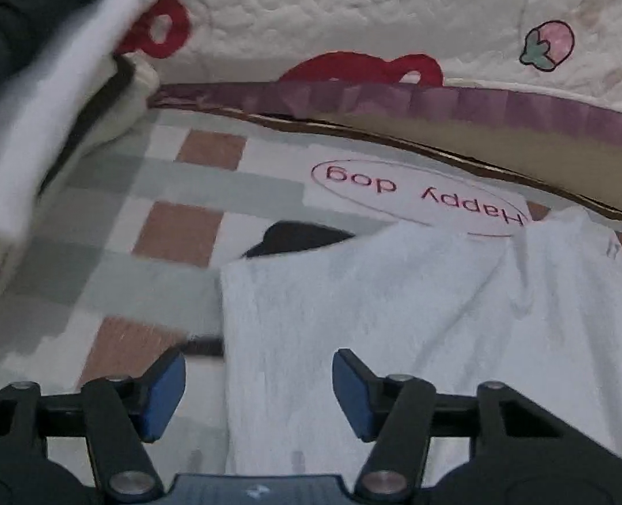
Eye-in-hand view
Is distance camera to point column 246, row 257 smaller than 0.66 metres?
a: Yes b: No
a
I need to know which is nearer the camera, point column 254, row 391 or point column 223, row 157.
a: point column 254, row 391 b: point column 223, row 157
a
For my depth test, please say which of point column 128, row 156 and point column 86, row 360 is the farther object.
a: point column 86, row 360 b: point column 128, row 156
b
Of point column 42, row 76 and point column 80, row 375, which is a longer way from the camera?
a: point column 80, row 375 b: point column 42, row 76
a
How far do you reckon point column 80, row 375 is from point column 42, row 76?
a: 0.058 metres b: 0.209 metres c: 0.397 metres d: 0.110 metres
b
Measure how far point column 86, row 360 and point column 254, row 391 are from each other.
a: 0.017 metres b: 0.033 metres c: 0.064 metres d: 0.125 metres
d
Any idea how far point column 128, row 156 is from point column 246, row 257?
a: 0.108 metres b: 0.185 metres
b
